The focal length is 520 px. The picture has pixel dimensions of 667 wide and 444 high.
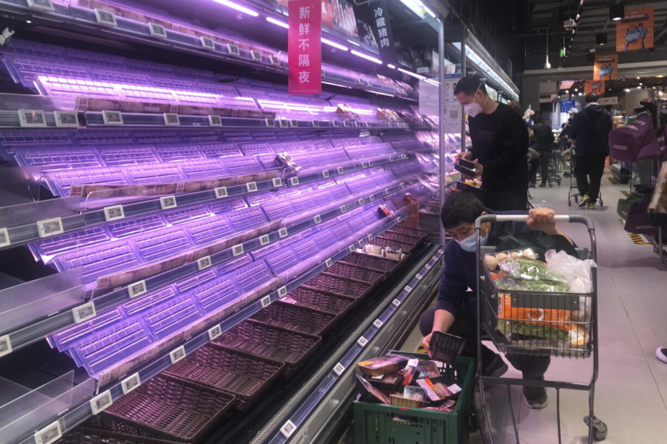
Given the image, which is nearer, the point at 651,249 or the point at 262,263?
the point at 262,263

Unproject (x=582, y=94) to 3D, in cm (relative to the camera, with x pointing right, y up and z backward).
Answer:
(1431, 730, -3009)

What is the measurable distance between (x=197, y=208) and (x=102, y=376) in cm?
123

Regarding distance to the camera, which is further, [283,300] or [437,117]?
[437,117]

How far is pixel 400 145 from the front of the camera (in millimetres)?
5590

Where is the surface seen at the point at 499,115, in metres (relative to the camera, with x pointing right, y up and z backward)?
(1.29, 0.83, -4.08)

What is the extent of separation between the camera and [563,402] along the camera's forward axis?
9.94ft

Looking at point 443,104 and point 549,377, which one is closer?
point 549,377

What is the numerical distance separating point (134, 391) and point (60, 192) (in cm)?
97

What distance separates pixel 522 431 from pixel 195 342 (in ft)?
5.89

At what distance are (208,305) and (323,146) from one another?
197 centimetres

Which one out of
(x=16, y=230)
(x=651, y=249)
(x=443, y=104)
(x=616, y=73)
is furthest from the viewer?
(x=616, y=73)

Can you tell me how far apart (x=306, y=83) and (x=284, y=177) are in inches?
21.0

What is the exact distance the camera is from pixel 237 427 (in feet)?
7.00

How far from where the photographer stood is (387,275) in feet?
13.0

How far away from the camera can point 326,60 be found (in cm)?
430

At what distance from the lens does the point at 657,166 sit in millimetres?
5359

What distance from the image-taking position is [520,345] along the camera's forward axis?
202cm

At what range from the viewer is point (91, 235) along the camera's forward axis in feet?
6.95

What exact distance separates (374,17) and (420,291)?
7.75ft

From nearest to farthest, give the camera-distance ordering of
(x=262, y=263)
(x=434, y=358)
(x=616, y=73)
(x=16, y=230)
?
(x=16, y=230), (x=434, y=358), (x=262, y=263), (x=616, y=73)

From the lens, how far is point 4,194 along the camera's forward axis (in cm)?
158

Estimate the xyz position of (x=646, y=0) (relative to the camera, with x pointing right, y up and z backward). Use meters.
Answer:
(9.00, 6.37, -15.10)
